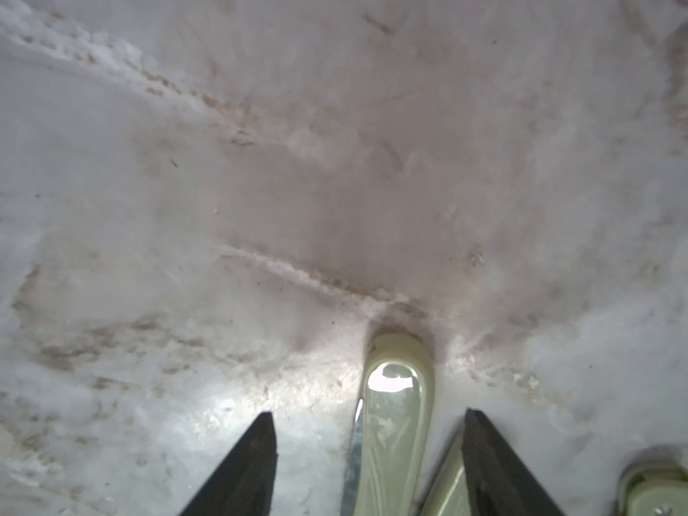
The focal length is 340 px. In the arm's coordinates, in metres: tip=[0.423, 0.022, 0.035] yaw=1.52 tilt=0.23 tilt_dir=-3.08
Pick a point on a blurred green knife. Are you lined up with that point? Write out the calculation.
Blurred green knife: pixel (391, 408)
Where the gripper would land: (375, 408)
Gap right in the picture ~ 0.005 m
Gap up in the picture ~ 0.000 m
Picture right, in the arm's axes = (cos(yaw), sin(yaw)) = (cos(1.52), sin(1.52)) = (0.051, 0.999)
Picture up, in the arm's axes = (-sin(yaw), cos(yaw)) = (-0.999, 0.051)
Move = gap right * picture right + gap up * picture up = 0.005 * (0.051, 0.999) + 0.000 * (-0.999, 0.051) = (0.000, 0.005) m
Target = tip + move = (0.423, 0.022) + (0.000, 0.005) = (0.423, 0.027) m
Length of the move = sqrt(0.000**2 + 0.005**2) = 0.005 m
Lined up (within 0.02 m)? 0.005 < 0.02, so yes
